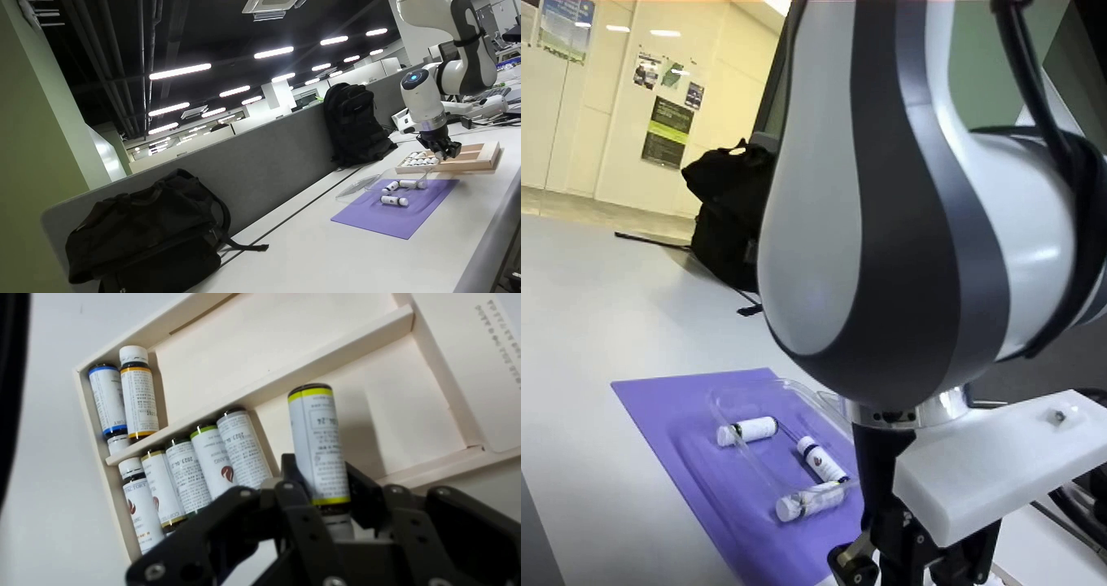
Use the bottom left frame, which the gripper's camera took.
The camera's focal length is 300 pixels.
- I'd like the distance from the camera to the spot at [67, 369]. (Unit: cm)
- 29.7 cm.
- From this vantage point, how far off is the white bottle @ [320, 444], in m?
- 0.146 m.
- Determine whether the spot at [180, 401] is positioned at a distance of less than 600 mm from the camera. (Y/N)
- Y.
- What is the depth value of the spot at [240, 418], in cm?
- 21.0 cm.
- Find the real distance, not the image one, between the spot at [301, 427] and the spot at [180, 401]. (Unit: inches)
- 5.3 in.
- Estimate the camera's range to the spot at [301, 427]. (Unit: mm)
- 151 mm.
